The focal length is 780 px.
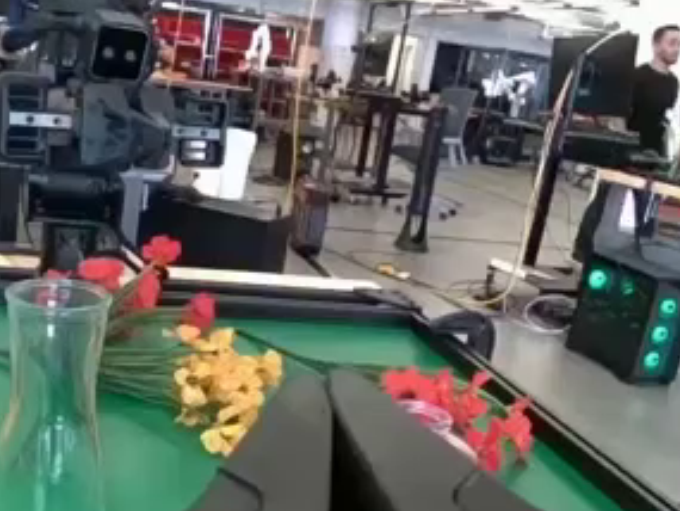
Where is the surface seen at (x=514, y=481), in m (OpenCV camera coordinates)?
(0.121, 0.159, 0.560)

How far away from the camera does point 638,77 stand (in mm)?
4308

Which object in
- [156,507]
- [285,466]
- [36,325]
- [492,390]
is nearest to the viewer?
[285,466]

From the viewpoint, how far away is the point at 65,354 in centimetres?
32.7

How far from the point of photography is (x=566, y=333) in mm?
4250

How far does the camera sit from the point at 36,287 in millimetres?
337

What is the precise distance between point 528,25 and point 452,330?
16.274 feet

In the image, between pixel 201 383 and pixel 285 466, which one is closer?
pixel 285 466

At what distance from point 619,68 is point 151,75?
13.387 ft

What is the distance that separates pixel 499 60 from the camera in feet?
17.702

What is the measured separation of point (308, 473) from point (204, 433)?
1.626 feet

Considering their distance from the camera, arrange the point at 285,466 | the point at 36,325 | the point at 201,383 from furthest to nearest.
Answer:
the point at 201,383
the point at 36,325
the point at 285,466

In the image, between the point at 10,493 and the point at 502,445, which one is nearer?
the point at 10,493

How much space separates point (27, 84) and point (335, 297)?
0.470 meters

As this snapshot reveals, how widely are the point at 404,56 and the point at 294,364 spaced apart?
4.831 m

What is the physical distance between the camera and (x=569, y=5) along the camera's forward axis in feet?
17.416

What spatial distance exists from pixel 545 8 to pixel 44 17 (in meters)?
5.180

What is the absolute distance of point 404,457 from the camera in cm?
7.8

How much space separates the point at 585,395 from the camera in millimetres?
3432

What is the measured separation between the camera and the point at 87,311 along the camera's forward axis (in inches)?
12.76

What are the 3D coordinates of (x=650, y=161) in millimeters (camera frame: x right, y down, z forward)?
(1522, -465, 4101)

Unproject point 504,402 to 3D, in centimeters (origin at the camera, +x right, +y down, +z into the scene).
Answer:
(14.1, 12.9, 69.7)
